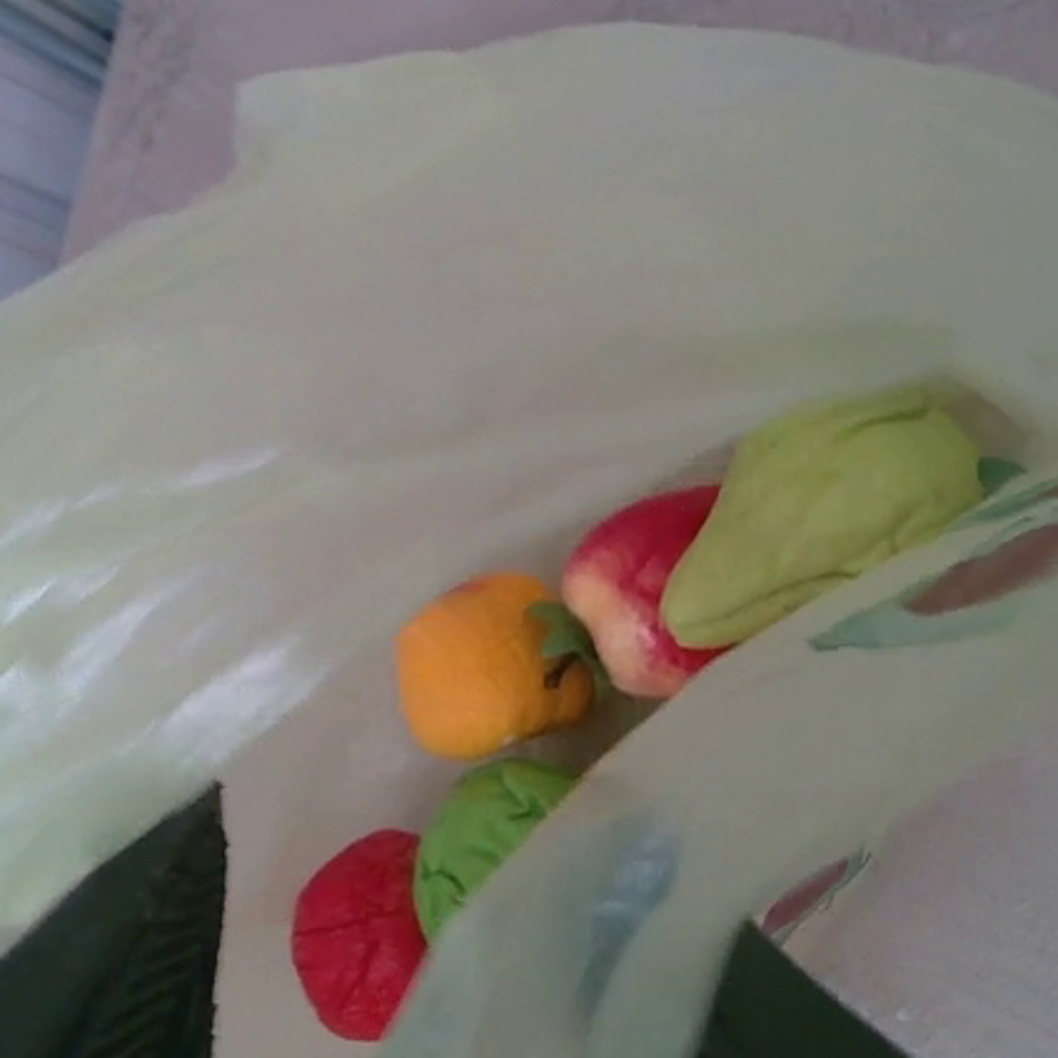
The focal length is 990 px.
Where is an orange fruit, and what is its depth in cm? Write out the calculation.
Location: (485, 687)
Edges: (403, 698), (556, 637)
Size in the image = sqrt((556 - 403)^2 + (698 - 637)^2) = 165 px
True size: about 5.7 cm
Distance from the camera = focal length * true size / size in the image = 990 * 5.7 / 165 = 34.2 cm
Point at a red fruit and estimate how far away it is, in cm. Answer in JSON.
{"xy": [358, 931], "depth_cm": 32.1}
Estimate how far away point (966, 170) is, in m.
0.316
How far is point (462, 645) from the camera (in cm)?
32.6
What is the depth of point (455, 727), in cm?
32.6
